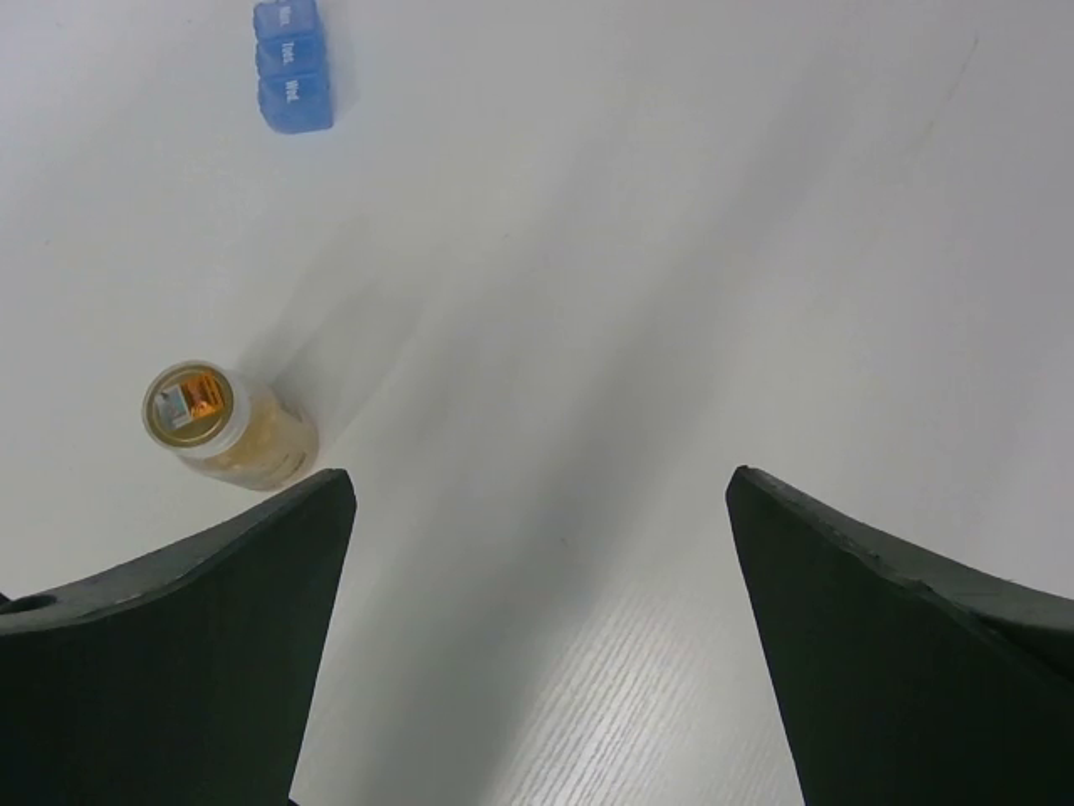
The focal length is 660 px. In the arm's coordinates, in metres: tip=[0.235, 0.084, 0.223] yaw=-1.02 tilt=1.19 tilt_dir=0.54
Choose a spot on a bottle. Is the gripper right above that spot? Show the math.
Bottle: pixel (222, 420)
Spot straight below the gripper: (535, 556)
Error right in the picture ≈ -0.131 m
Error up in the picture ≈ 0.047 m
Picture right, in the arm's axes = (cos(yaw), sin(yaw)) = (cos(-1.02), sin(-1.02)) = (0.523, -0.852)
Picture up, in the arm's axes = (-sin(yaw), cos(yaw)) = (0.852, 0.523)
Move = error right * picture right + error up * picture up = -0.131 * (0.523, -0.852) + 0.047 * (0.852, 0.523) = (-0.028, 0.136) m
Target = tip + move = (0.235, 0.084) + (-0.028, 0.136) = (0.207, 0.220) m
Distance to move = sqrt((-0.028)^2 + 0.136^2) = 0.139 m
Lined up (within 0.02 m)? 0.139 >= 0.02, so no
